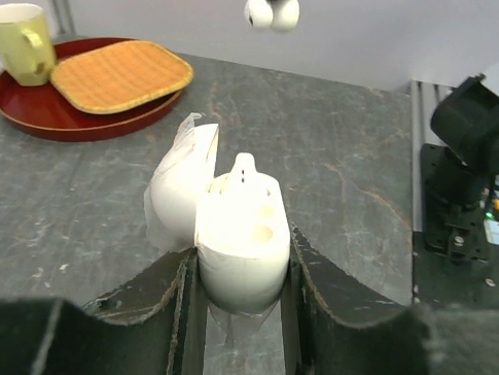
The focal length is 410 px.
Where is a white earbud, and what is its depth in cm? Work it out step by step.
Position in the image: (259, 16)
Opposite edges: (243, 13), (268, 2)
Size in pixels = sqrt((268 - 243)^2 + (13 - 2)^2) = 27 px
True size ≈ 1.1 cm
Distance from the camera = focal length * true size / size in pixels = 410 * 1.1 / 27 = 16.7 cm
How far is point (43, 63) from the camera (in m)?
0.635
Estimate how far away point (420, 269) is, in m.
0.432
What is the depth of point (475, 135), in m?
0.404
